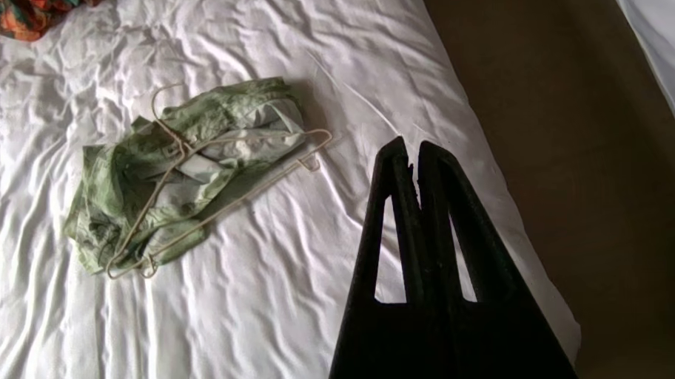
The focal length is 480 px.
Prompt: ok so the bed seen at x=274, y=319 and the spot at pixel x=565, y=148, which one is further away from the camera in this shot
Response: the spot at pixel x=565, y=148

